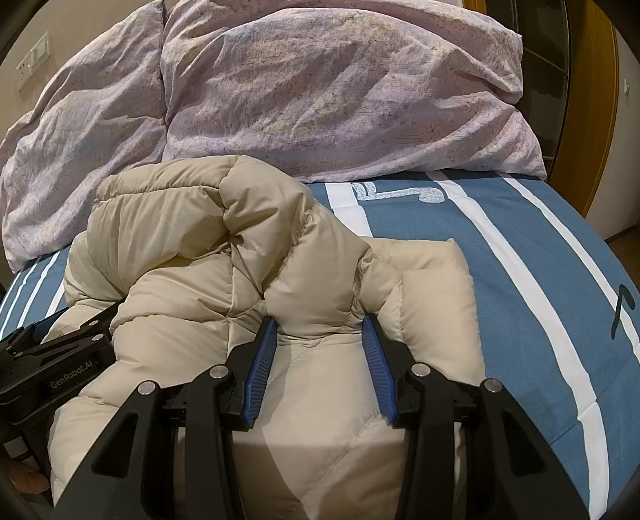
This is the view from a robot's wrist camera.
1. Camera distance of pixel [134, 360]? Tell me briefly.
The depth is 77 millimeters.
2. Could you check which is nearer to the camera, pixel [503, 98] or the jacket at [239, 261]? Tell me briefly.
the jacket at [239, 261]
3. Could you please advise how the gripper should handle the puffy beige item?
Grip a fold of the fabric gently and lift it slowly, so the padded material isn't snagged or torn.
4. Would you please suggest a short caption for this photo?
Gripper fingers at work on a bed
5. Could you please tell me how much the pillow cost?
I'm sorry, but the pillow's price can't be told from this photo.
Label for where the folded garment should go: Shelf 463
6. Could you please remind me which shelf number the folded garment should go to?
The folded garment should go to shelf 463.
